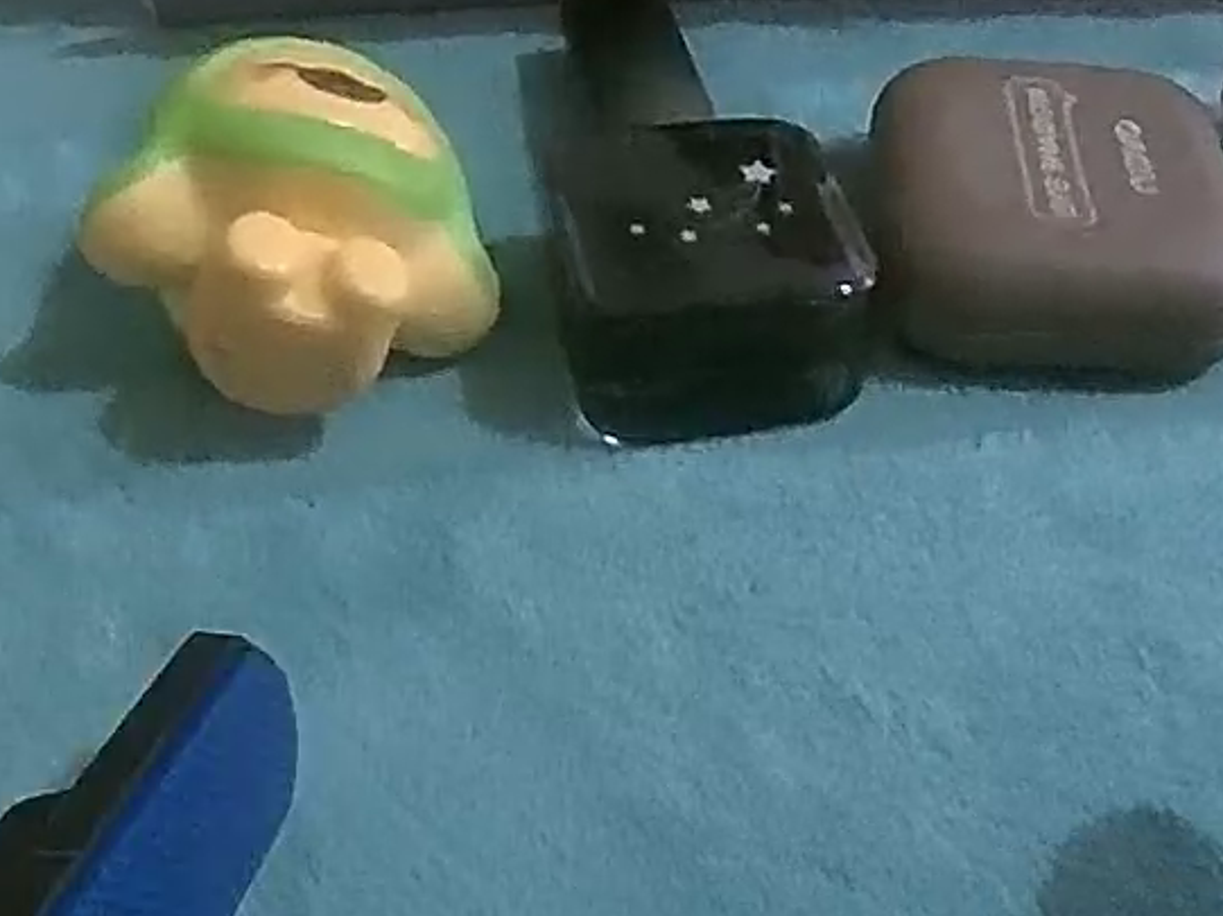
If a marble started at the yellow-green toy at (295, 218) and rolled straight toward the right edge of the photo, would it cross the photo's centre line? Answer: Yes.
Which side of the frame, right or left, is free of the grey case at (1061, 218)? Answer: Left.
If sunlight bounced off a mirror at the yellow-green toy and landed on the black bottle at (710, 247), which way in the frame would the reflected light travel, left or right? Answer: Right.
